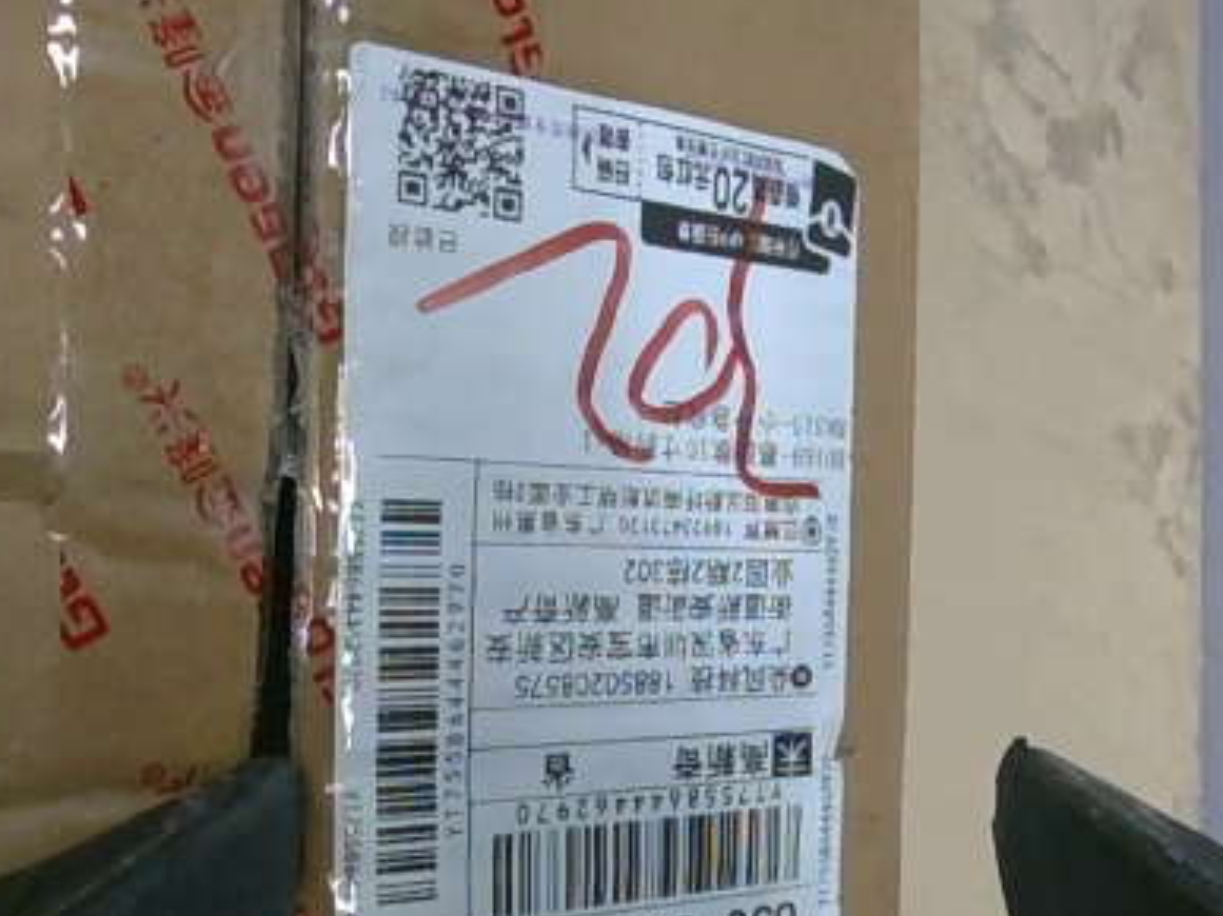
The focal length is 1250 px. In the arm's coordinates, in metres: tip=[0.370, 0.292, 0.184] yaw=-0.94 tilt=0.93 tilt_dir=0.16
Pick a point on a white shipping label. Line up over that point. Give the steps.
White shipping label: at (598, 377)
Where the gripper would land: (589, 761)
Offset right in the image ≈ 0.002 m
Offset up in the image ≈ 0.048 m
Image right, in the arm's axes = (cos(yaw), sin(yaw)) = (cos(-0.94), sin(-0.94)) = (0.590, -0.808)
Image up, in the arm's axes = (-sin(yaw), cos(yaw)) = (0.808, 0.590)
Move = offset right * image right + offset up * image up = 0.002 * (0.590, -0.808) + 0.048 * (0.808, 0.590) = (0.040, 0.027) m
Goal = tip + move = (0.370, 0.292) + (0.040, 0.027) = (0.410, 0.319) m
Distance to move = sqrt(0.040^2 + 0.027^2) = 0.048 m
Already lined up (within 0.02 m)? 0.048 >= 0.02, so no
